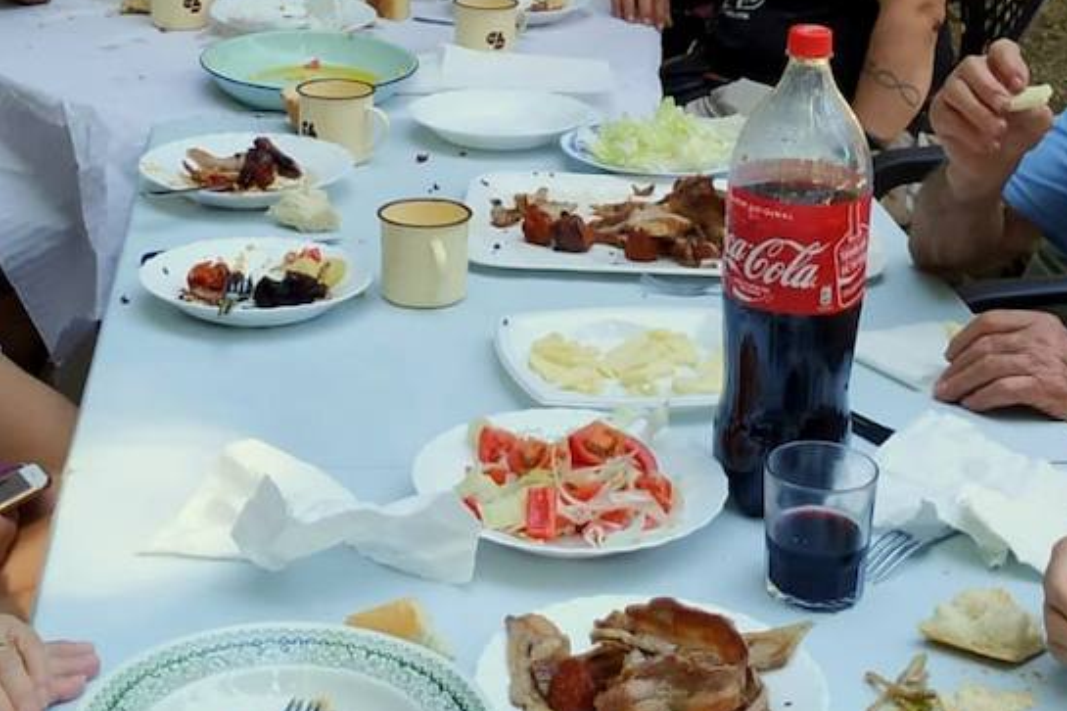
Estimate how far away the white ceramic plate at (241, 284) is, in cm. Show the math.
Edges: (138, 279), (371, 279)
Real size ≈ 29.2 cm
Size in the image = 371 − 138 = 233 px
Focal length ≈ 1880 px
Distance = focal length × real size ÷ size in the image = 1880 × 29.2 ÷ 233 = 235.6 cm
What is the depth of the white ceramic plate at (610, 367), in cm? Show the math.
Edges: (498, 359), (724, 359)
Real size ≈ 26.8 cm
Size in the image = 724 − 498 = 226 px
Distance = focal length × real size ÷ size in the image = 1880 × 26.8 ÷ 226 = 222.9 cm
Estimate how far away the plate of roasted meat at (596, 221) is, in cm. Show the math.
Edges: (472, 224), (723, 227)
Real size ≈ 33.6 cm
Size in the image = √((723 − 472)² + (227 − 224)²) = 251 px
Distance = focal length × real size ÷ size in the image = 1880 × 33.6 ÷ 251 = 251.7 cm
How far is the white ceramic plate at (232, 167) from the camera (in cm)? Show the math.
Edges: (136, 169), (353, 169)
Real size ≈ 31.5 cm
Size in the image = 353 − 136 = 217 px
Distance = focal length × real size ÷ size in the image = 1880 × 31.5 ÷ 217 = 272.9 cm
